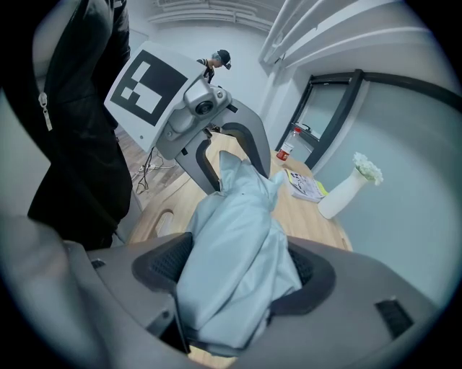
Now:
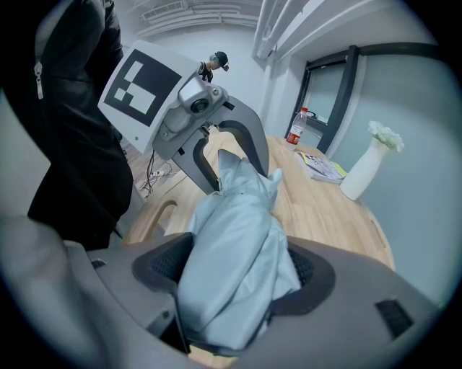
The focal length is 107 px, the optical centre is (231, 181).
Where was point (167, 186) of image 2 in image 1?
[166, 193]
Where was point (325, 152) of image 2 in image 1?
[311, 168]
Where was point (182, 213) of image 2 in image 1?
[179, 220]
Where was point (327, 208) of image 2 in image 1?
[300, 225]
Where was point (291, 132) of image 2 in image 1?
[282, 148]
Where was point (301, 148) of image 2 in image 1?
[289, 164]
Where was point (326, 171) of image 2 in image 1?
[307, 190]
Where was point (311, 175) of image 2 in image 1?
[292, 193]
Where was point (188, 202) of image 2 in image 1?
[185, 209]
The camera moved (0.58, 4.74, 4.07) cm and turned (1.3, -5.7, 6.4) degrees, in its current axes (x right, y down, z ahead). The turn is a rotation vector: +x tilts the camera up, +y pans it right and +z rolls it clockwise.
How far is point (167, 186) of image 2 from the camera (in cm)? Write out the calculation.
Match in image 1: (166, 193)
Lens distortion: too large to triangulate
Estimated depth ≈ 23.2 cm
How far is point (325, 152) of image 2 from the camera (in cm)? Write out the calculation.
Match in image 1: (311, 168)
Lens distortion: too large to triangulate
Estimated depth ≈ 80.7 cm
